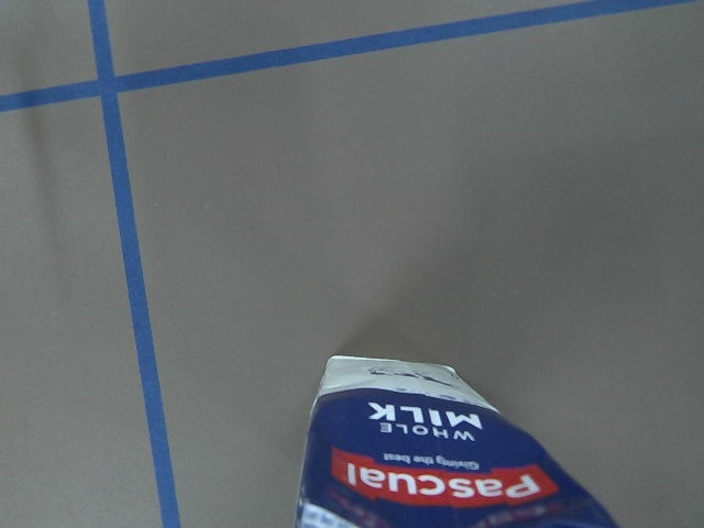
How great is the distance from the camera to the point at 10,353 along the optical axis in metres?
0.301

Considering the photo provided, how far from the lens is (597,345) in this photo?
304 millimetres

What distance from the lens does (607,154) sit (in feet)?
1.013

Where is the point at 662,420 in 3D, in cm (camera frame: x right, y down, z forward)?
(18.4, 9.1, 30.3)

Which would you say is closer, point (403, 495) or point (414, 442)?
point (403, 495)

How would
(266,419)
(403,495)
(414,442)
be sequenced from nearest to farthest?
(403,495) < (414,442) < (266,419)

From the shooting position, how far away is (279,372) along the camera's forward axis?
302 millimetres

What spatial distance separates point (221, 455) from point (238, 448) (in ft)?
0.035

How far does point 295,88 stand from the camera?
0.309 m

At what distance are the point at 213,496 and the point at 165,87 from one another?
245mm

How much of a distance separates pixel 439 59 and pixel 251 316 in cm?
19.2

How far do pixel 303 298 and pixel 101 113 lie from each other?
165 millimetres

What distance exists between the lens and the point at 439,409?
0.597 ft

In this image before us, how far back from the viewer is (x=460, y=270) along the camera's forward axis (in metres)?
0.306

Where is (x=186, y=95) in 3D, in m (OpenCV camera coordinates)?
(-0.100, -0.104, 0.308)

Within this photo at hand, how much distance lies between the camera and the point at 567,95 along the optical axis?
31.0 cm

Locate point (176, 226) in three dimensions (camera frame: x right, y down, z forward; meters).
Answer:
(-0.105, -0.024, 0.305)

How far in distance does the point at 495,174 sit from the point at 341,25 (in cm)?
13.0

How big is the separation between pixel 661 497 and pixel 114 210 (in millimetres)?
366

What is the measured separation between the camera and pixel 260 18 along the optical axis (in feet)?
1.019

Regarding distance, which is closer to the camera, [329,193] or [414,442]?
[414,442]

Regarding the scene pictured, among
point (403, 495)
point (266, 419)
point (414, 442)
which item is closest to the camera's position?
point (403, 495)

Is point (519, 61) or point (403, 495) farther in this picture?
point (519, 61)
